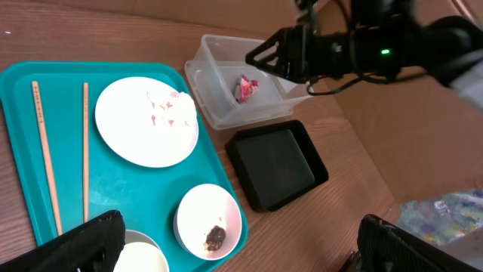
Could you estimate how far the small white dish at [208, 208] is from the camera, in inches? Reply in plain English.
Roughly 17.6 inches.
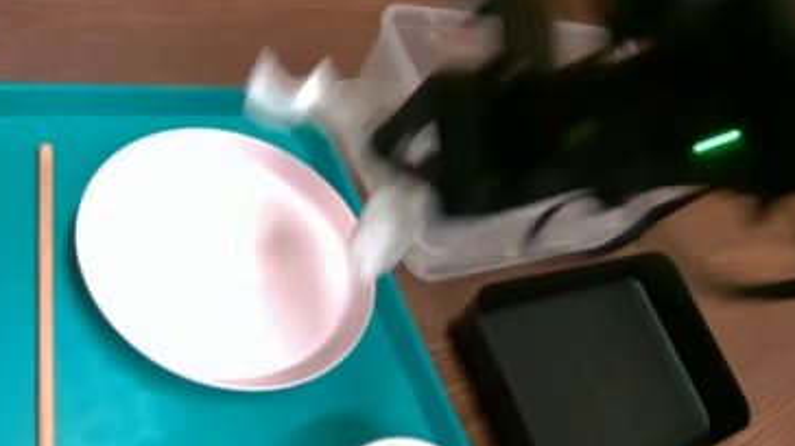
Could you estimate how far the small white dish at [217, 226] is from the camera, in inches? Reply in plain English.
Roughly 18.3 inches.
